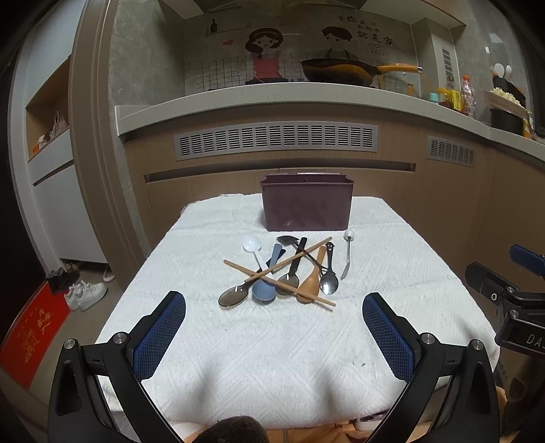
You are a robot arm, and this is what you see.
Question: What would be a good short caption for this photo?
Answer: Assorted utensils on a white-covered table

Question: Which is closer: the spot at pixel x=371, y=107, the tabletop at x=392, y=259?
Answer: Comparing the spot at pixel x=371, y=107 and the tabletop at x=392, y=259, the smaller distance from the camera belongs to the tabletop at x=392, y=259.

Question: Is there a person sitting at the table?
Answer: No, nobody is sitting at the table.

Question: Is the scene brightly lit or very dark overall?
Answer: Fairly brightly lit

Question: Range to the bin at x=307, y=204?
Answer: In this image, the depth of the bin at x=307, y=204 is roughly 405 mm.

